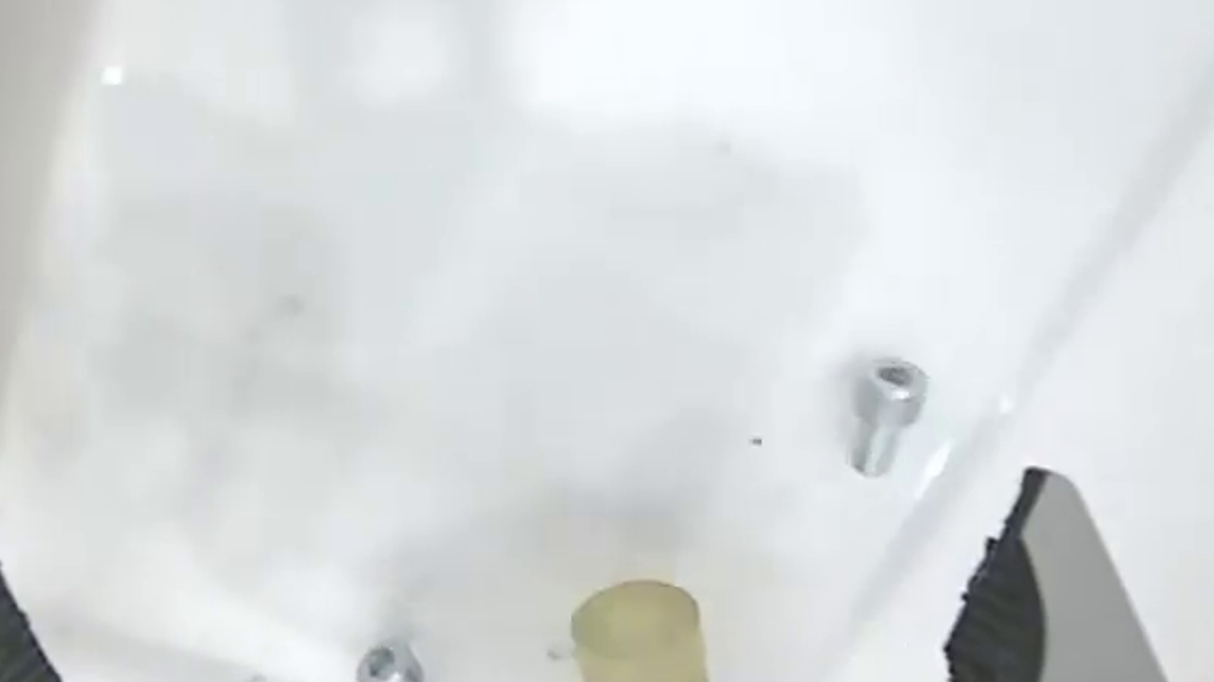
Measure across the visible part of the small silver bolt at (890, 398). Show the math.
Physical span ≈ 2.1 cm
Edges: (890, 358), (890, 466)
Span in the image = 466 − 358 = 108 px
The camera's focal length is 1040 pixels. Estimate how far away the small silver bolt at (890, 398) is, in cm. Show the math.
Depth = focal length × physical span ÷ span in the image = 1040 × 2.1 ÷ 108 = 20.2 cm
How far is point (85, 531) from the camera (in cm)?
20.2
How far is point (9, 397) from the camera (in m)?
0.19
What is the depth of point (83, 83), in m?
0.17
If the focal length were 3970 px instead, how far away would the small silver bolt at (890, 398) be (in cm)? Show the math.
Depth = focal length × physical span ÷ span in the image = 3970 × 2.1 ÷ 108 = 77.2 cm
